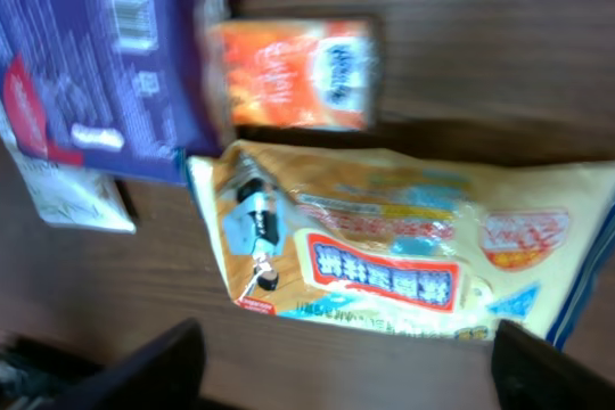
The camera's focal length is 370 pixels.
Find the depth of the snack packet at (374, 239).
8 inches or so.
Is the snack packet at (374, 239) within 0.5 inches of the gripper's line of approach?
nope
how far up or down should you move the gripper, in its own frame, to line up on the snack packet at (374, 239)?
The gripper should go 1 inch down.
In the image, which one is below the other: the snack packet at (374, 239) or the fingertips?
The fingertips appear below the snack packet at (374, 239) in the image.
